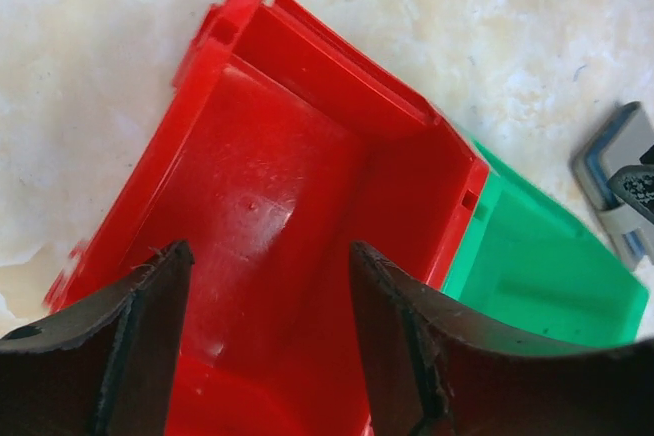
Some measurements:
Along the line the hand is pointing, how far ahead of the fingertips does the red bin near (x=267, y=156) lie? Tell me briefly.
7.5 cm forward.
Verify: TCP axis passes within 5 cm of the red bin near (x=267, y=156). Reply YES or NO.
YES.
